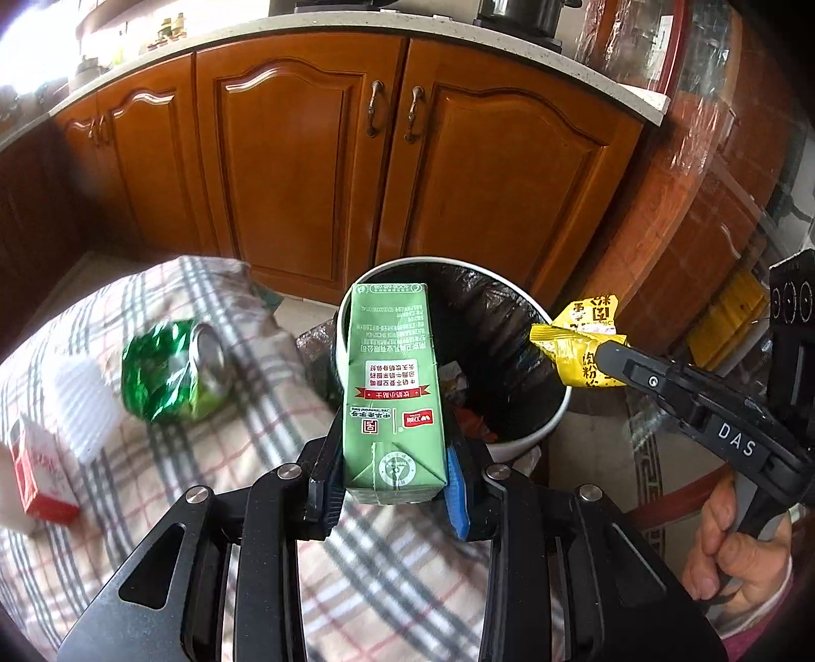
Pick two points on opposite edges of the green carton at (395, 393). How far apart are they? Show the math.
Physical span ≈ 3.1 cm
Edge pixels: (345, 395), (438, 392)
Span in the image = sqrt((438 - 345)^2 + (395 - 392)^2) = 93 px
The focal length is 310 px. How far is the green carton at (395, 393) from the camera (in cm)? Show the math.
Distance = focal length * physical span / span in the image = 310 * 3.1 / 93 = 10.3 cm
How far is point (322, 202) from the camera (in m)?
0.63
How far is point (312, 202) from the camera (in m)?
0.63
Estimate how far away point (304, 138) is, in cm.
51.8
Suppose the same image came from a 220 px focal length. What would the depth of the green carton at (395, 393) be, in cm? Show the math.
Distance = focal length * physical span / span in the image = 220 * 3.1 / 93 = 7.3 cm
